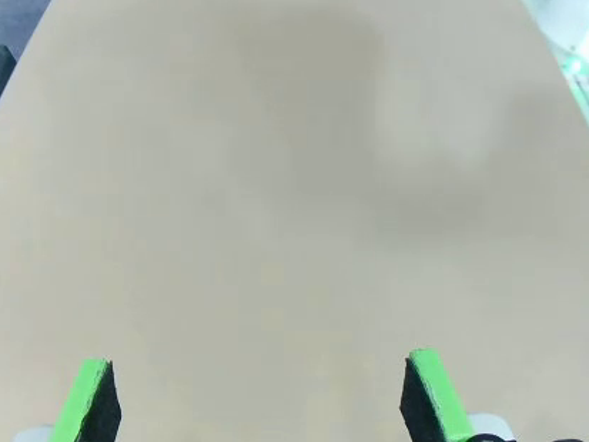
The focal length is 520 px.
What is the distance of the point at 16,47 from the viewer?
1.847 meters

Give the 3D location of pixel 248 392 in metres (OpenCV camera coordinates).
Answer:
(-0.028, 0.109, 0.315)

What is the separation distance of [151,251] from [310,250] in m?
0.115

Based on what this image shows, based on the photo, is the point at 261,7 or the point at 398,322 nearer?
the point at 398,322

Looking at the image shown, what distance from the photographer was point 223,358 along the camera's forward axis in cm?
32.6

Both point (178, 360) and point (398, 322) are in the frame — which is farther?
point (398, 322)

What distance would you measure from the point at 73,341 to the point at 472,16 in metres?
0.544

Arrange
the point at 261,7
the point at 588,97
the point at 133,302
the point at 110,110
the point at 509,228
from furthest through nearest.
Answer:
the point at 588,97, the point at 261,7, the point at 110,110, the point at 509,228, the point at 133,302

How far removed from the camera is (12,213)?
378 millimetres

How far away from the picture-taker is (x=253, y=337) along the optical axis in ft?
1.100

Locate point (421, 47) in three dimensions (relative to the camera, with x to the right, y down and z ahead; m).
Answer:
(0.136, -0.182, 0.517)

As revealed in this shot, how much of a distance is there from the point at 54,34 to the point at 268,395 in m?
0.450

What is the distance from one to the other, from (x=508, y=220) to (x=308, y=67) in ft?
0.767

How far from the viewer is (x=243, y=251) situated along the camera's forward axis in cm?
37.1

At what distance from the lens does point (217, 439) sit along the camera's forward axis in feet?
0.972

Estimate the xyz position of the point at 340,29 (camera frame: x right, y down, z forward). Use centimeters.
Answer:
(5.0, -20.3, 52.4)

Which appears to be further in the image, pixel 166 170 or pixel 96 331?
pixel 166 170

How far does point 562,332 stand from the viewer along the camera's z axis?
348 mm

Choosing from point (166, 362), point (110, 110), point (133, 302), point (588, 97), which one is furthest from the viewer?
point (588, 97)

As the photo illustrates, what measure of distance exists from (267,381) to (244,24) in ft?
1.219

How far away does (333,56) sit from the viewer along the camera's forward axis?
49.8cm

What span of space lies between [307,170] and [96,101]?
209 mm

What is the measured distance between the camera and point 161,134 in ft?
1.407
